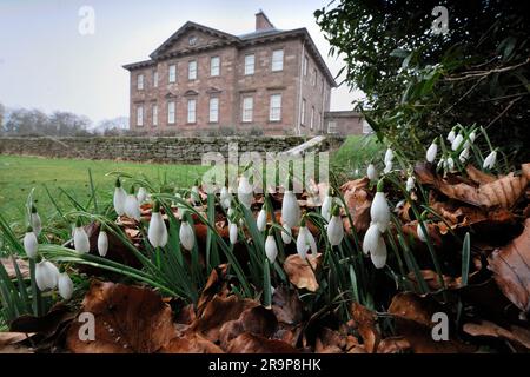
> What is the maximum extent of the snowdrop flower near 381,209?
I'd say 2.7 cm.
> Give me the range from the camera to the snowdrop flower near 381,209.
19.6 cm from the camera.
